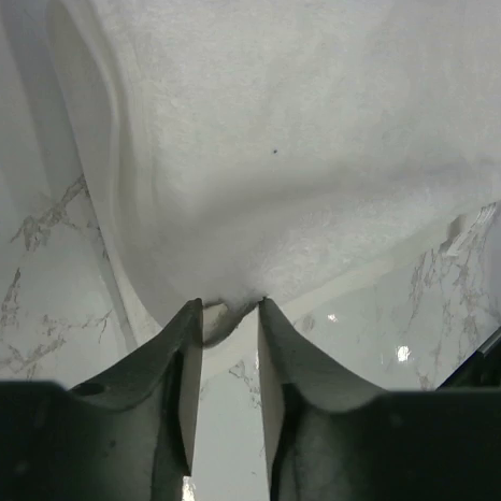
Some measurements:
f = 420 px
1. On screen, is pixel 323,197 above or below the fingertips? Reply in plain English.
In the image, pixel 323,197 is above the fingertips.
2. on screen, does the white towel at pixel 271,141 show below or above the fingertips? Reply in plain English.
In the picture, the white towel at pixel 271,141 is above the fingertips.
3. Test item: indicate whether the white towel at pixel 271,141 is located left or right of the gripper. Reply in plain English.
The answer is right.
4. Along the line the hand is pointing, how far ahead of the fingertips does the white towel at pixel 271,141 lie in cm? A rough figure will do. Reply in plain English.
Close to 10 cm.
